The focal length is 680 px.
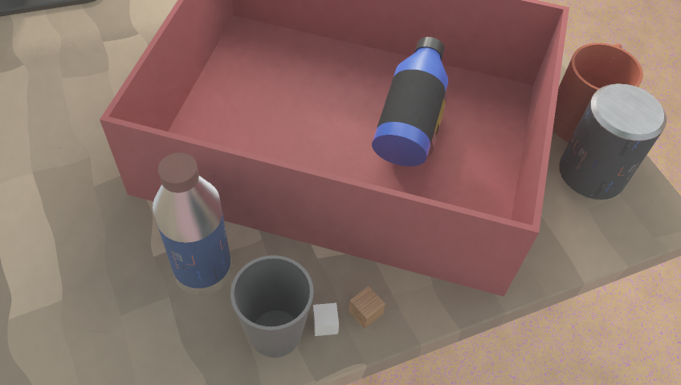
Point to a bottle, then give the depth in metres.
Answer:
(413, 106), 0.656 metres

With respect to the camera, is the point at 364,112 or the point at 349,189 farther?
the point at 364,112

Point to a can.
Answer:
(611, 140)

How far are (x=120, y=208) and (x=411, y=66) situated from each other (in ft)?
1.089

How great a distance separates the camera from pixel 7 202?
70.2cm

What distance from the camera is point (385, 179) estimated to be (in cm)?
73.7

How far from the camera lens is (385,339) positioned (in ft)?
2.082

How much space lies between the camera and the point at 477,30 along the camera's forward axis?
2.583 ft

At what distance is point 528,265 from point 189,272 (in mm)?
335

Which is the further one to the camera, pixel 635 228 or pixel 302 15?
pixel 302 15

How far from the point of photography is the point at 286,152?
29.59 inches

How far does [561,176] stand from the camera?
29.45 inches

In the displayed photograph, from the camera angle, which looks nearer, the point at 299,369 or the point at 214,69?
the point at 299,369

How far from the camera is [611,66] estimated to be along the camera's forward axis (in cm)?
76.7

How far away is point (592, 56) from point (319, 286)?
0.403m

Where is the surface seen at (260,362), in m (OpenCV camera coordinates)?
(-0.073, 0.154, 0.617)

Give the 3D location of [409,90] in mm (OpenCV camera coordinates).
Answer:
(68, -100, 665)

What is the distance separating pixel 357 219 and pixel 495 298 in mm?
161

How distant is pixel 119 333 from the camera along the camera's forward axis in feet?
2.055

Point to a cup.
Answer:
(272,303)
